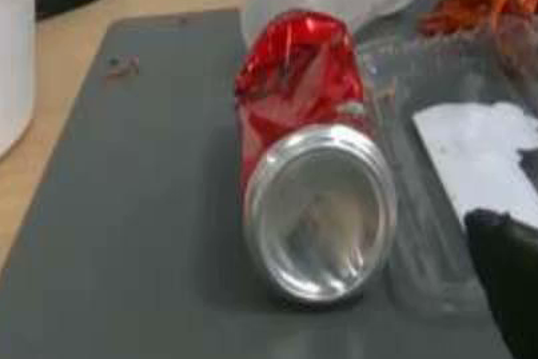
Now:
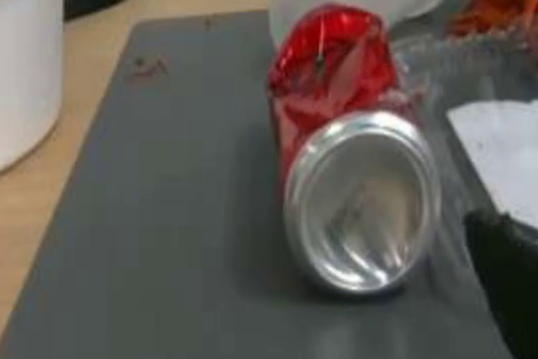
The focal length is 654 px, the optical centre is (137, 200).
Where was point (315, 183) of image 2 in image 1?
[273, 195]
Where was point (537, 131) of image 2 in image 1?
[498, 135]
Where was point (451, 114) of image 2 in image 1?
[417, 116]
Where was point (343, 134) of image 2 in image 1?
[301, 146]
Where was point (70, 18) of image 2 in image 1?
[45, 17]
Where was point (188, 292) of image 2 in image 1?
[153, 302]
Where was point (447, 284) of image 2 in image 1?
[405, 292]
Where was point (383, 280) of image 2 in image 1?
[340, 290]
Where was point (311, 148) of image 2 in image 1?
[271, 160]
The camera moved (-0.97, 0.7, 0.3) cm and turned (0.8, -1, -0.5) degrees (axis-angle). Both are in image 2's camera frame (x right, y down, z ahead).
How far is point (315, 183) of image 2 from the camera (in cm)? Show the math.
Same point in image 1: (273, 195)
Lens distortion: small
Corrected for the turn = (273, 195) rotated by (-0.8, 1, 0.5) degrees = (285, 205)
Disparity in x = 285 - 315 = -30 px
Pixels from centre = 285 - 137 = 148 px
Depth = (focal length * move right - pixels from centre * move ahead) / disparity = (654 * (-0.97) - 148 * 0.3) / (-30) = (-634.38 - 44.4) / (-30) = -678.78 / (-30) = 22.6 cm
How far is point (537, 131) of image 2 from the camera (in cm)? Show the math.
Same point in image 1: (498, 135)
Lens distortion: small, but non-square pixels can throw off triangulation
Depth by eye ~ 31.3 cm
